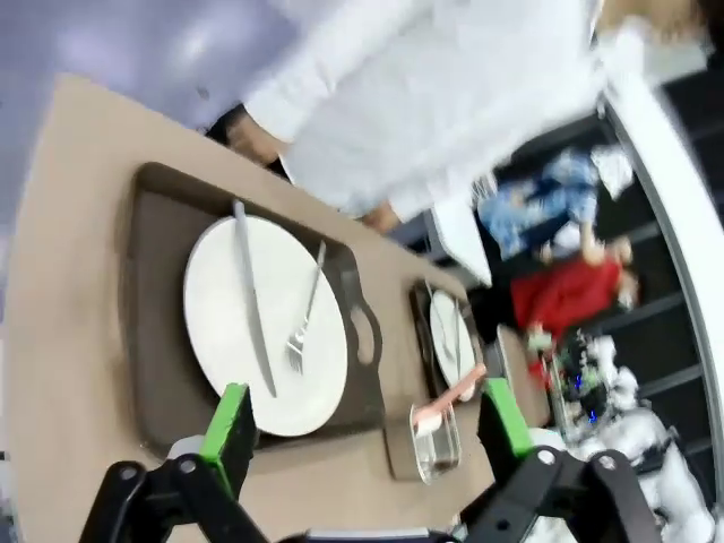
[request] Depth of pixel (537, 475) from the viewer (metres)? Roughly is fine.
[reply] 0.08 meters
[request] Compute the depth of pixel (27, 266) in camera coordinates. Report lengths in metres. Roughly is fine.
[reply] 0.25 meters
[request] From the camera's point of view, is pixel (265, 476) or pixel (550, 203) farther away?
[reply] pixel (550, 203)
[request] From where the camera stands, is pixel (241, 59) or pixel (686, 398) closer?
[reply] pixel (241, 59)
[request] Depth to pixel (82, 52), please. Report lengths in metres. Roughly is fine.
[reply] 1.14 meters
[request] Distance from pixel (241, 59) to pixel (550, 203) (metres)? Roughly is fine.
[reply] 1.88 meters
[request] Give me the direct distance from pixel (27, 266) to pixel (537, 475). Report lengths in metres. Roughly is fine.
[reply] 0.35 meters
